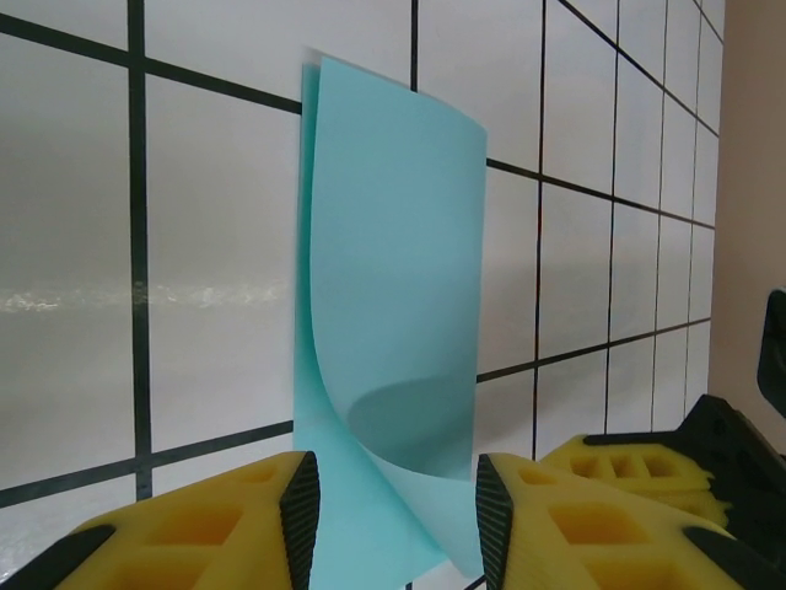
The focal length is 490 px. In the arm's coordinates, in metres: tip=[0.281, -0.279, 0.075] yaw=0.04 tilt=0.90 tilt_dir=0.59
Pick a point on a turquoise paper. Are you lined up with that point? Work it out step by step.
Turquoise paper: pixel (394, 160)
Where the gripper would land if lowered straight down: (229, 411)
Error right in the image ~ 0.065 m
Error up in the image ~ 0.082 m
Image right, in the arm's axes = (cos(yaw), sin(yaw)) = (cos(0.04), sin(0.04)) = (0.999, 0.040)
Image up, in the arm's axes = (-sin(yaw), cos(yaw)) = (-0.040, 0.999)
Move = error right * image right + error up * image up = 0.065 * (0.999, 0.040) + 0.082 * (-0.040, 0.999) = (0.062, 0.085) m
Target = tip + move = (0.281, -0.279) + (0.062, 0.085) = (0.343, -0.194) m
Distance to move = sqrt(0.062**2 + 0.085**2) = 0.105 m
Lined up (within 0.02 m)? 0.105 >= 0.02, so no
